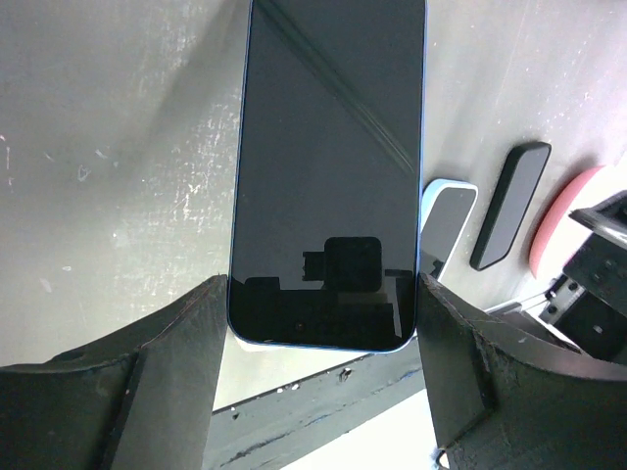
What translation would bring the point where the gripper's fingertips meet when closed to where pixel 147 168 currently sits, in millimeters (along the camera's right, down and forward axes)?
(-76, -49, 19)

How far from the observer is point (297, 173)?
143 millimetres

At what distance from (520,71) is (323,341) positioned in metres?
0.311

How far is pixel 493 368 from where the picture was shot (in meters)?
0.078

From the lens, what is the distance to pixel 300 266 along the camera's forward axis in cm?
14.2

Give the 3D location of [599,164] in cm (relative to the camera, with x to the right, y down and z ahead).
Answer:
(44.7, -11.3, 60.3)

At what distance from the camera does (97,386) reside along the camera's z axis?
0.202 feet

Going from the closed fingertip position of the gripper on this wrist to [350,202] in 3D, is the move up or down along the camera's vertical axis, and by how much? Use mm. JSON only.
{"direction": "up", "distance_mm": 32}

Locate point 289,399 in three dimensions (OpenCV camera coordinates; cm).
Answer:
(-2.5, 14.4, 33.4)

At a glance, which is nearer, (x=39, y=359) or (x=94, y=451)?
(x=94, y=451)

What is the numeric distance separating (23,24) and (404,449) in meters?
0.725

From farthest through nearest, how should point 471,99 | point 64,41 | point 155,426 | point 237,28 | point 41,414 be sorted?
point 471,99 > point 237,28 > point 64,41 > point 155,426 > point 41,414

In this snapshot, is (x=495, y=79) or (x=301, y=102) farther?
(x=495, y=79)

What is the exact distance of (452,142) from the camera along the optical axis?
12.19 inches

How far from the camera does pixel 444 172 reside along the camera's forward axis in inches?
12.74

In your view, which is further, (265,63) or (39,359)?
(39,359)

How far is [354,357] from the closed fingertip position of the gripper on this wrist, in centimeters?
25.5

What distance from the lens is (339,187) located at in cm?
14.3

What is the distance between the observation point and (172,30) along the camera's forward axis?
0.490 ft

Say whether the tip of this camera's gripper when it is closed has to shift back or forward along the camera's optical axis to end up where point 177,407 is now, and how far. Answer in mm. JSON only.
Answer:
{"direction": "back", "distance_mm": 55}

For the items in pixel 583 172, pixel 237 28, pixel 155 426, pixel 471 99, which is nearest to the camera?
pixel 155 426

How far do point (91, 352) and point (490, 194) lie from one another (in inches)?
15.78

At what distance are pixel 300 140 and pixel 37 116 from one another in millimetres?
94

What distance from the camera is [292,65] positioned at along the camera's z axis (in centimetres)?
14.4

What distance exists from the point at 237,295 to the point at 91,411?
82 millimetres

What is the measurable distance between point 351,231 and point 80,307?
134mm

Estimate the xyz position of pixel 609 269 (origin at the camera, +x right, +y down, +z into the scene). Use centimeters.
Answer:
(16.9, 2.0, 21.9)
